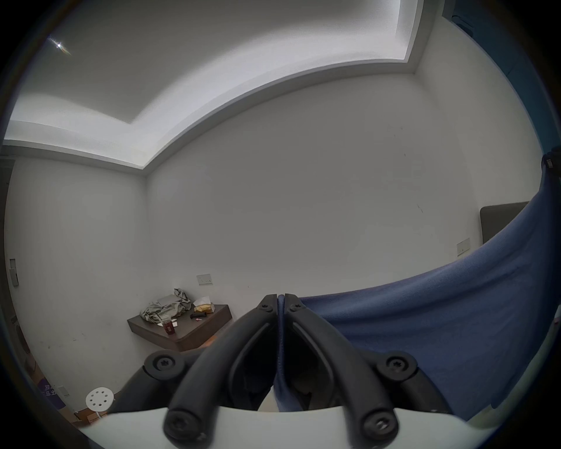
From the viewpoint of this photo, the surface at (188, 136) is 1.31m away.
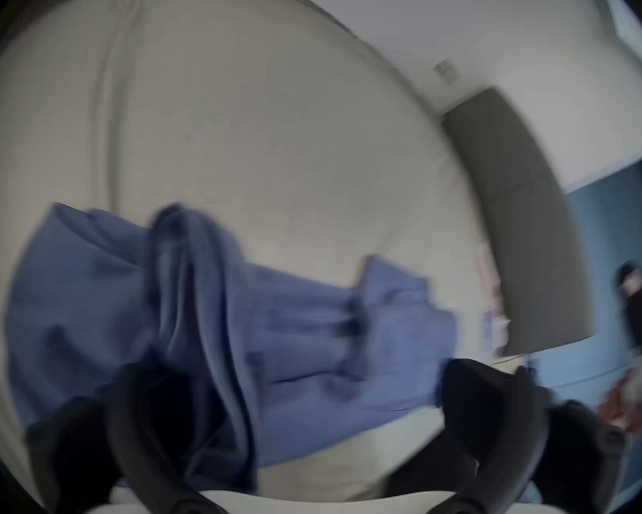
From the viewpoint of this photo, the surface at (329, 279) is 0.19m away.
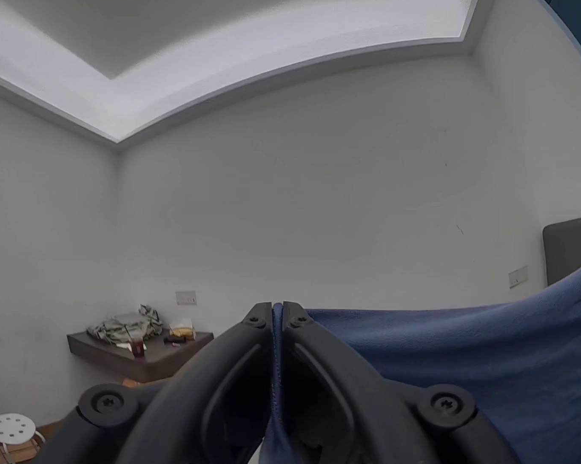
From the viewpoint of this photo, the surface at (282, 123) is 1.51m away.
